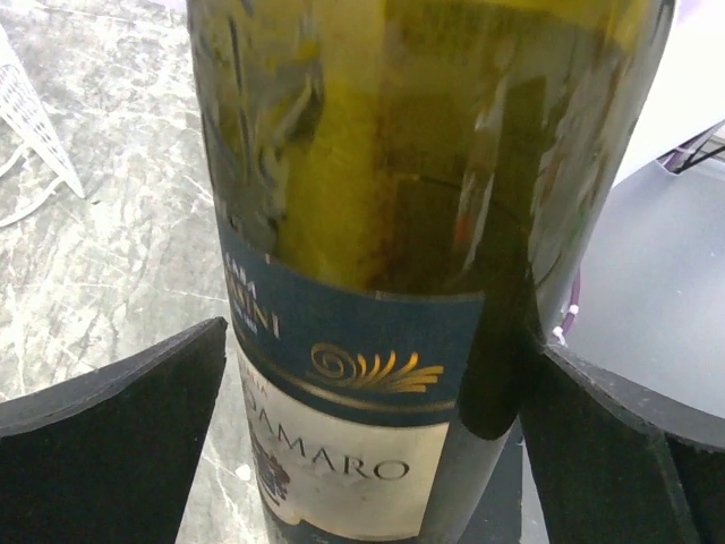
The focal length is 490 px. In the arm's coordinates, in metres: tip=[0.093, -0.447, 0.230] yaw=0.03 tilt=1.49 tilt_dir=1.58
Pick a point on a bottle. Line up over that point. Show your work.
Bottle: at (418, 121)
Going straight down, the gripper lands at: (302, 477)
Gap right in the image ≈ -0.013 m (measured parallel to the ground, though from here the point appears right of the landing spot)
Gap up in the image ≈ -0.022 m (measured parallel to the ground, though from here the point appears above the landing spot)
Image right, in the arm's axes = (cos(yaw), sin(yaw)) = (cos(0.03), sin(0.03)) = (1.000, 0.030)
Image up, in the arm's axes = (-sin(yaw), cos(yaw)) = (-0.030, 1.000)
Move = gap right × image right + gap up × image up = -0.013 × (1.000, 0.030) + (-0.022) × (-0.030, 1.000) = (-0.012, -0.022) m
Target = tip + move = (0.093, -0.447) + (-0.012, -0.022) = (0.081, -0.469) m
Distance to move = √((-0.012)² + (-0.022)²) = 0.025 m
Already lined up (within 0.02 m)? 0.025 ≥ 0.02, so no
